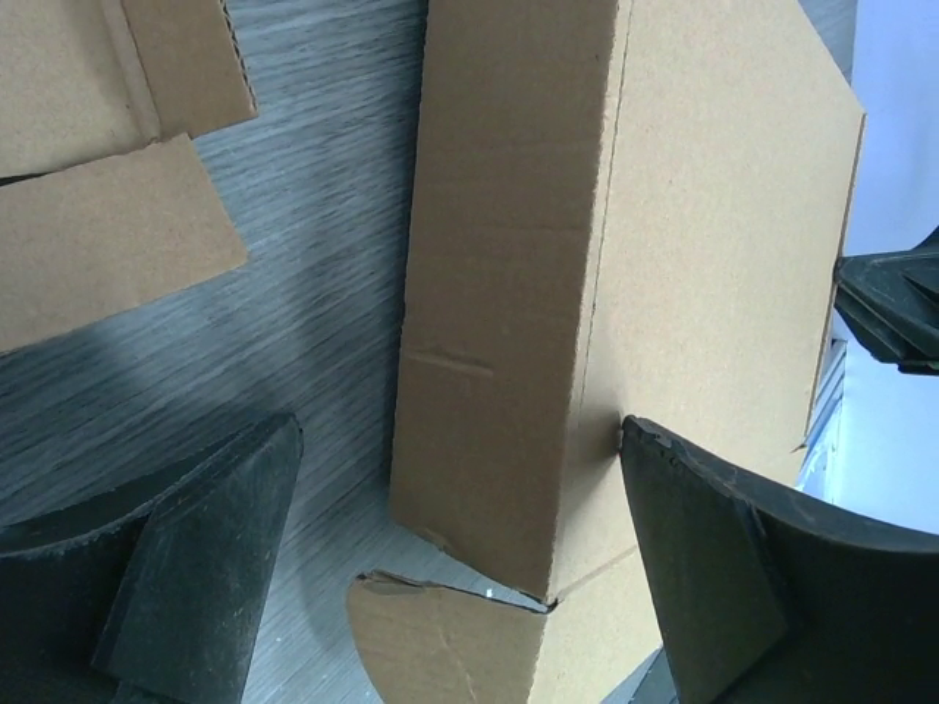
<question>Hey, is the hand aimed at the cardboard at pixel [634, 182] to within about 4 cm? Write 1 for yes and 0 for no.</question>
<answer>0</answer>
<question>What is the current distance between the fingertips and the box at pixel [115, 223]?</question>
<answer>The gap is 8.7 cm.</answer>
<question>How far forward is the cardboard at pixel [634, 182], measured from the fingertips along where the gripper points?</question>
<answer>Roughly 3.6 cm ahead of the tips.</answer>
